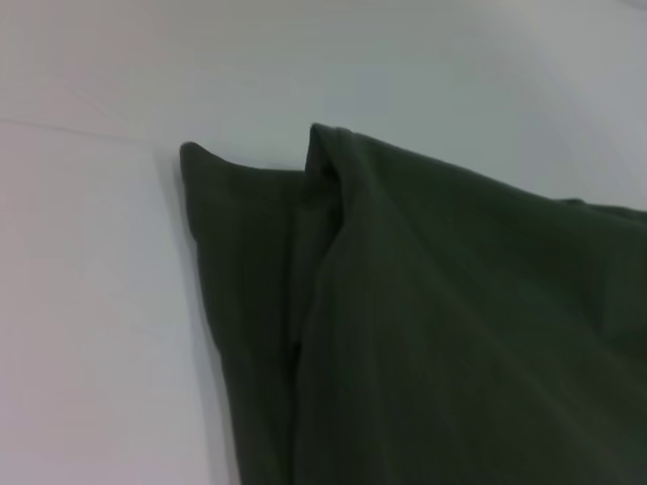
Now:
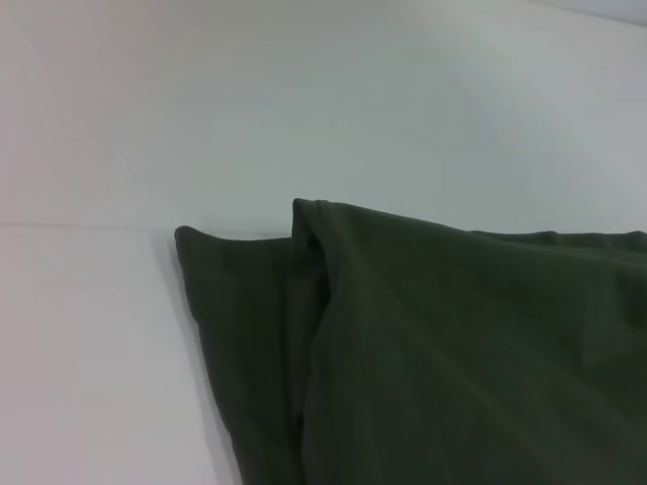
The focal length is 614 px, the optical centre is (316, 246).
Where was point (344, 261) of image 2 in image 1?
[360, 189]
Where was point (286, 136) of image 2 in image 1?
[307, 74]
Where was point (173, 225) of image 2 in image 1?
[178, 142]
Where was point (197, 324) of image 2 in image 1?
[195, 243]
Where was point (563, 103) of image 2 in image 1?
[597, 80]
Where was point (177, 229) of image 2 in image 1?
[183, 145]
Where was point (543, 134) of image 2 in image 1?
[575, 106]
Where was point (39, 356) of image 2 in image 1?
[20, 253]
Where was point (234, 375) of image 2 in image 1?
[230, 297]
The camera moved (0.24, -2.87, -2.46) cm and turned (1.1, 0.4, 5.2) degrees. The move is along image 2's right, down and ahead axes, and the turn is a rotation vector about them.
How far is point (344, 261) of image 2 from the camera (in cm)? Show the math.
In image 1: (360, 189)
Lens distortion: small
With the camera's turn undone = (360, 189) rotated by (-1.1, -0.4, -5.2) degrees = (351, 197)
Parallax in y = 197 − 261 = -64 px
Pixels from centre = 197 − 246 = -49 px
Depth = (focal length × move down − pixels from centre × move ahead) / parallax = (614 × (-2.87) − (-49) × (-2.46)) / (-64) = (-1762.18 − 120.54) / (-64) = -1882.72 / (-64) = 29.4 cm
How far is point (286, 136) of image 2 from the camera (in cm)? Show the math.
In image 1: (307, 74)
Lens distortion: small
With the camera's turn undone = (307, 74) rotated by (-1.1, -0.4, -5.2) degrees = (288, 88)
Parallax in y = 88 − 136 = -48 px
Pixels from centre = 88 − 246 = -158 px
Depth = (focal length × move down − pixels from centre × move ahead) / parallax = (614 × (-2.87) − (-158) × (-2.46)) / (-48) = (-1762.18 − 388.68) / (-48) = -2150.86 / (-48) = 44.8 cm
